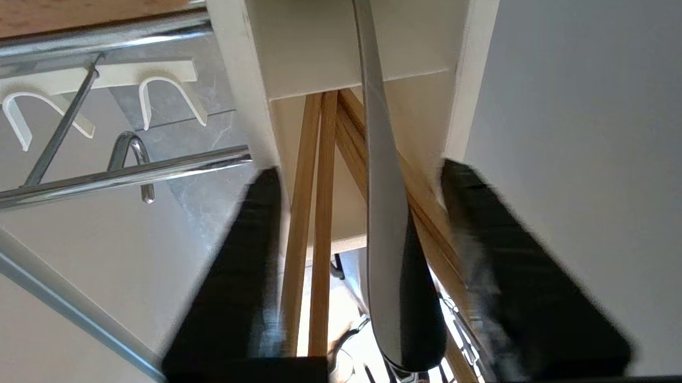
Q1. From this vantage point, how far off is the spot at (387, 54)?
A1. roughly 140 mm

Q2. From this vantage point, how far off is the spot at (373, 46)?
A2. roughly 138 mm

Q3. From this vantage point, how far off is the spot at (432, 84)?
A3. roughly 152 mm

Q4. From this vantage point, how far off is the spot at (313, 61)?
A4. roughly 139 mm

